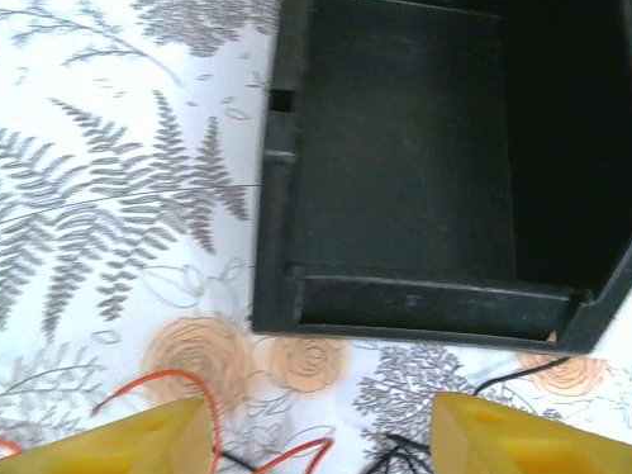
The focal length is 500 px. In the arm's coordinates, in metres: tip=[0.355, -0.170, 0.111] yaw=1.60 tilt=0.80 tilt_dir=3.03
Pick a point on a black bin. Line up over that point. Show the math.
Black bin: pixel (473, 186)
Going straight down, the gripper lands at: (282, 416)
Error right in the picture ≈ 0.083 m
Error up in the picture ≈ 0.094 m
Picture right, in the arm's axes = (cos(yaw), sin(yaw)) = (cos(1.60), sin(1.60)) = (-0.029, 1.000)
Picture up, in the arm's axes = (-sin(yaw), cos(yaw)) = (-1.000, -0.029)
Move = error right × picture right + error up × picture up = 0.083 × (-0.029, 1.000) + 0.094 × (-1.000, -0.029) = (-0.096, 0.080) m
Goal = tip + move = (0.355, -0.170) + (-0.096, 0.080) = (0.259, -0.090) m
Distance to move = √((-0.096)² + 0.080²) = 0.125 m
Already lined up (within 0.02 m)? 0.125 ≥ 0.02, so no
